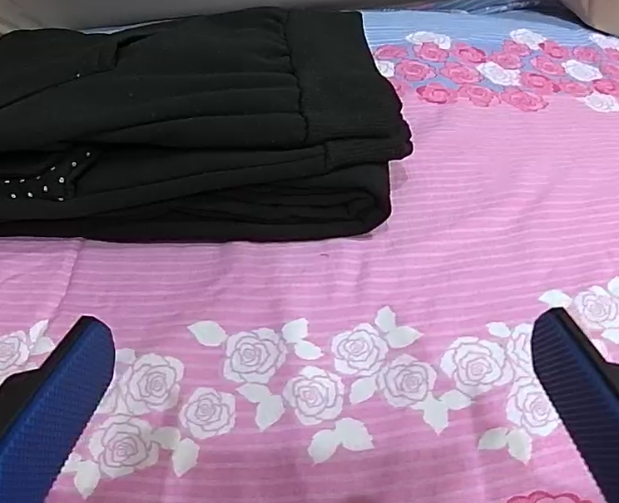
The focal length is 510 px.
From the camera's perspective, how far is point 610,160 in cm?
28.9

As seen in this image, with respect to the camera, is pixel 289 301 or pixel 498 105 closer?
pixel 289 301

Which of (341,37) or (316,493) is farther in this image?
(341,37)

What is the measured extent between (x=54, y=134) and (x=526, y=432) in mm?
240

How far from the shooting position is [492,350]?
198mm

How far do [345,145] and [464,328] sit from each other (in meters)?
0.099

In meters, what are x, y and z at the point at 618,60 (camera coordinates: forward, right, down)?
(0.393, 0.293, -0.171)

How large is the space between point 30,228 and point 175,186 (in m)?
0.097

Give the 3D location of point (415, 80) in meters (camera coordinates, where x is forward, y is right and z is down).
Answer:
(0.363, 0.080, -0.128)

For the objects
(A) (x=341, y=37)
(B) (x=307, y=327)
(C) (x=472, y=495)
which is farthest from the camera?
(A) (x=341, y=37)

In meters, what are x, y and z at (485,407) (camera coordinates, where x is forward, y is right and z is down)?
(0.178, 0.065, 0.060)

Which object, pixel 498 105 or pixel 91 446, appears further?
pixel 498 105

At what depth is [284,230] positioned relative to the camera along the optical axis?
244mm

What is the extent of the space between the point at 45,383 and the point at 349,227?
17.6cm

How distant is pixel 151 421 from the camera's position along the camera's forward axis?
17.4 cm

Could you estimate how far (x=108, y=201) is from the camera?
22.8 centimetres

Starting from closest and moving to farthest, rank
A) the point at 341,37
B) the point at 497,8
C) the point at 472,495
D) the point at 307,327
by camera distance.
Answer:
the point at 472,495 → the point at 307,327 → the point at 341,37 → the point at 497,8

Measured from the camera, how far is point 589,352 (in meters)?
0.093

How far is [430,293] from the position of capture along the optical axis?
0.725 feet

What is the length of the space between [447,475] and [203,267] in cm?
14.5

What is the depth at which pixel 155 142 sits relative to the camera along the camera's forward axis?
226 millimetres

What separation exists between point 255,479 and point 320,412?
3.5 cm

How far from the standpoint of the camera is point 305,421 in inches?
6.98
